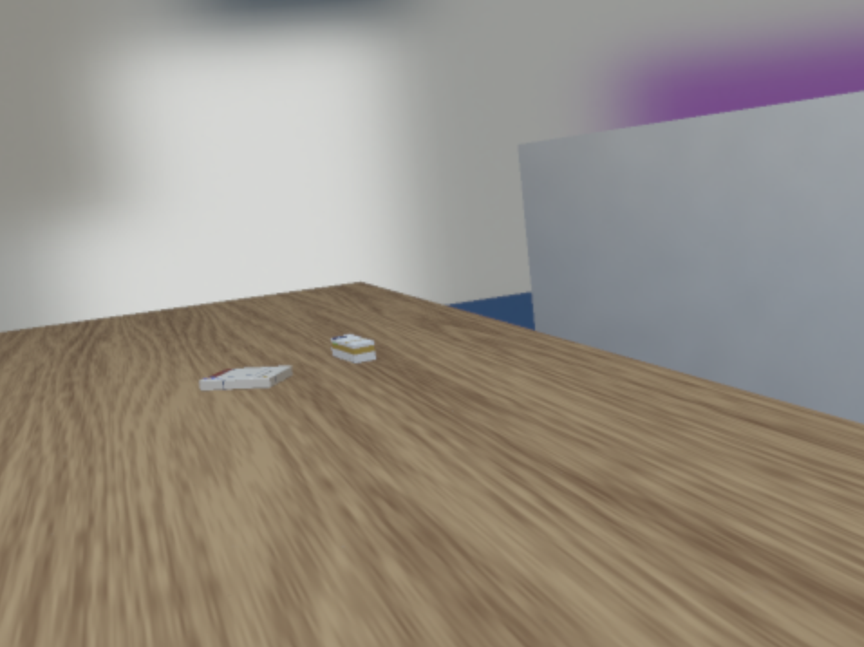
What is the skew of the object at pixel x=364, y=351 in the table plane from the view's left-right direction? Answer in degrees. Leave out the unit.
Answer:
64
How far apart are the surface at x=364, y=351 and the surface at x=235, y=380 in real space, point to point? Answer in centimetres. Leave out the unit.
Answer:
13
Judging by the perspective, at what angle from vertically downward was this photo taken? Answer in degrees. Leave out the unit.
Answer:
81
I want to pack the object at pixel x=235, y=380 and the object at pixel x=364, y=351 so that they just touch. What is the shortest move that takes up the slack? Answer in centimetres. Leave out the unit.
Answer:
6
